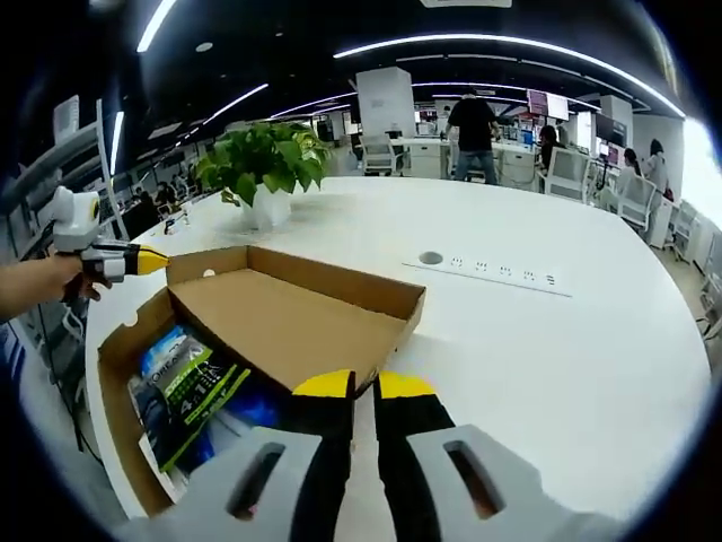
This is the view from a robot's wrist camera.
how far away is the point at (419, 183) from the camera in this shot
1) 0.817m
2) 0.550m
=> 1) 0.817m
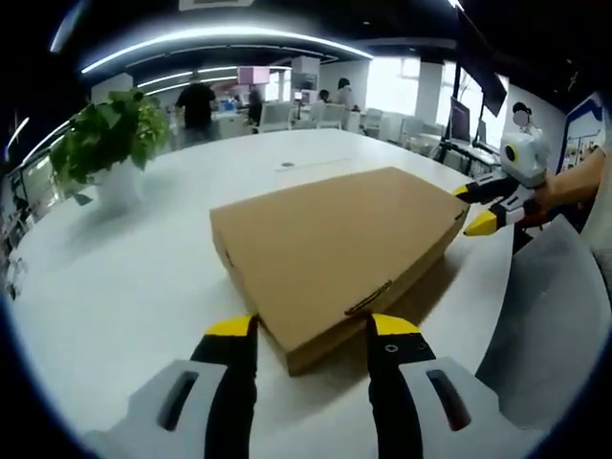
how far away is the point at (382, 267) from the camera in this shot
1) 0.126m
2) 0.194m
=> 1) 0.126m
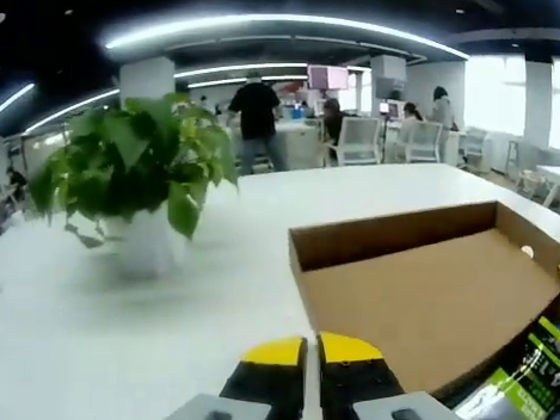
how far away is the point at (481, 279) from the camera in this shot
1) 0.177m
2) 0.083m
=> 1) 0.177m
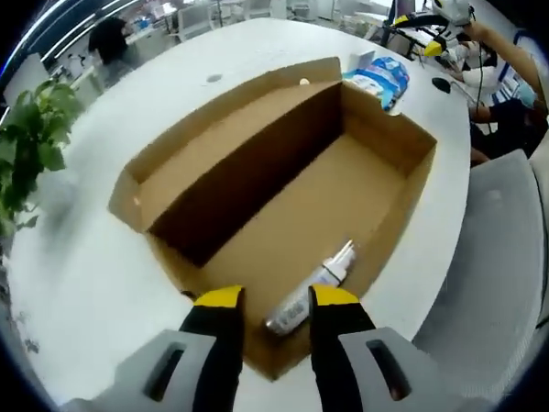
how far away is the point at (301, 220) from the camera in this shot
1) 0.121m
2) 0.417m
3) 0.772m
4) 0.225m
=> 4) 0.225m
